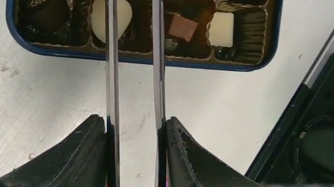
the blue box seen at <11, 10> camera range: 18 centimeters.
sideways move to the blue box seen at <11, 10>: Left by 7 centimeters.
